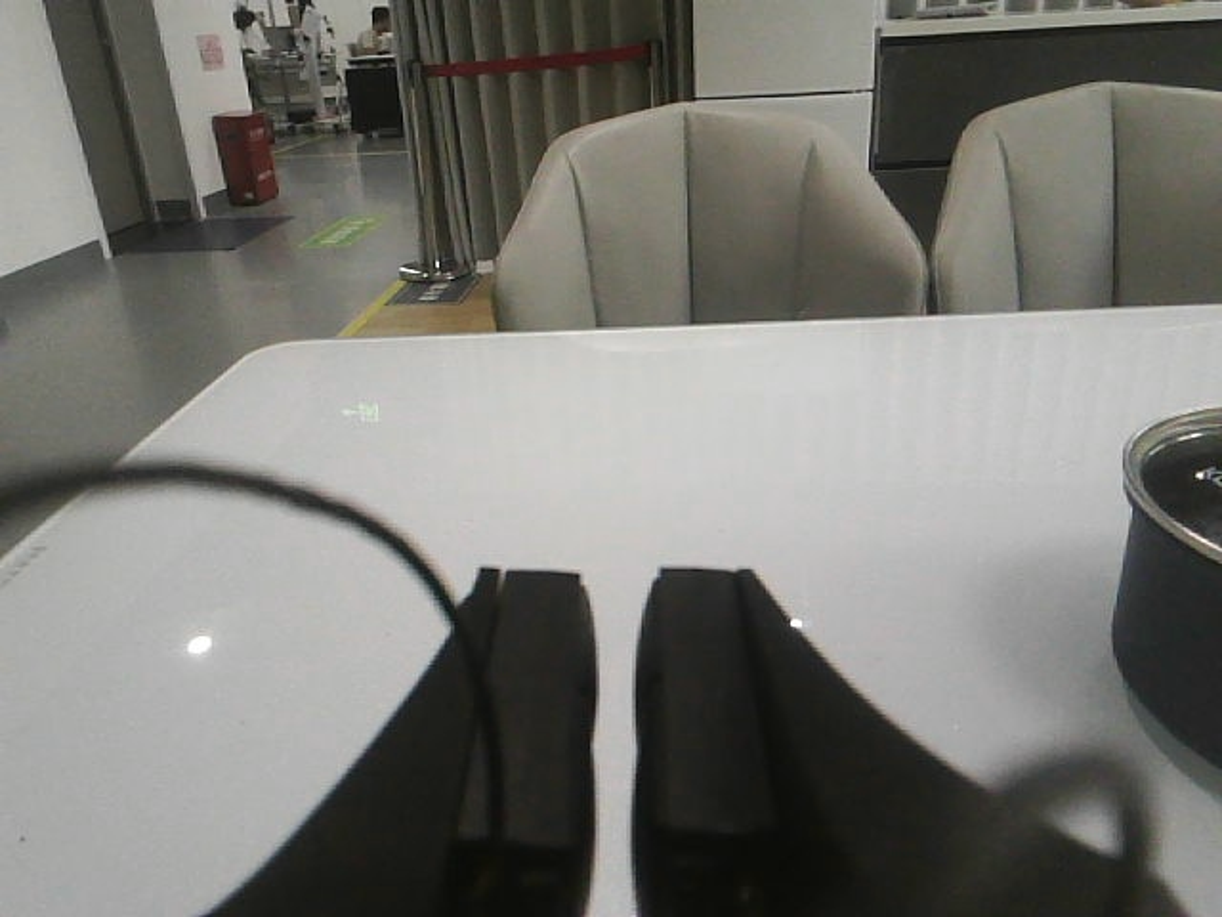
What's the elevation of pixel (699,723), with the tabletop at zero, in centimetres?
20.7
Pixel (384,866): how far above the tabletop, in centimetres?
21.3
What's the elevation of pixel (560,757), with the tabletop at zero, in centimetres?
20.7
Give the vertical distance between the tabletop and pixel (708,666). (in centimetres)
20.7
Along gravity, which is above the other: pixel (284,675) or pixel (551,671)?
pixel (551,671)
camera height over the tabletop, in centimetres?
27.0
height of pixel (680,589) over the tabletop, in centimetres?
20.8
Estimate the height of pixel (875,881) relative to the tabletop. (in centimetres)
21.3
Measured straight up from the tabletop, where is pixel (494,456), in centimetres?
0.0
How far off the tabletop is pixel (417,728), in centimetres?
21.1
